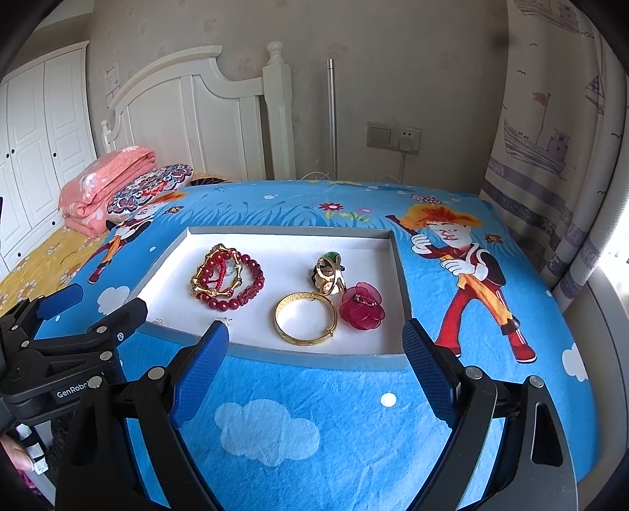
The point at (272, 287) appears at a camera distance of 26.2 centimetres.
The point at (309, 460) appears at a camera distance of 12.8 centimetres.
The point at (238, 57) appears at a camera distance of 65.2 centimetres.
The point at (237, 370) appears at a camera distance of 18.7 centimetres.
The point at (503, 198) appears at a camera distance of 40.6 centimetres.
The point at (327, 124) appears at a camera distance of 73.5 centimetres.
